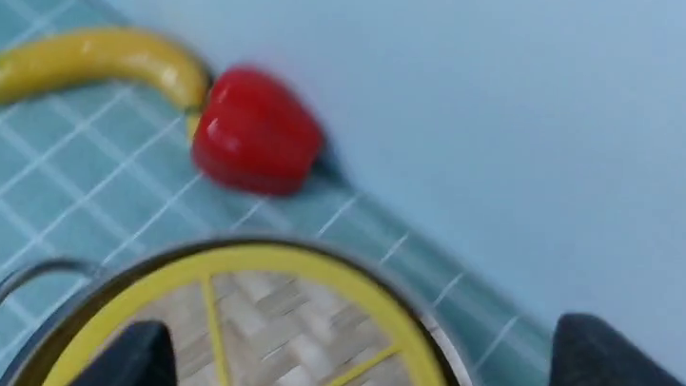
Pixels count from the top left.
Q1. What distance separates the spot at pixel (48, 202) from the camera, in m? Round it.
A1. 0.57 meters

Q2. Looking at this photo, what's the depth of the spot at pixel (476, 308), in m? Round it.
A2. 0.54 meters

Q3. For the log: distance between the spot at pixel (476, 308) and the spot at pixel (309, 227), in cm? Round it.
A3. 12 centimeters

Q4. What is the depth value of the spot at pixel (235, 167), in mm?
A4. 530 millimeters

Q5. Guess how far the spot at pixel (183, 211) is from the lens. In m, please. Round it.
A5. 0.57 meters

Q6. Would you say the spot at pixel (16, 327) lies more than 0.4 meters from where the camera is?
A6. yep

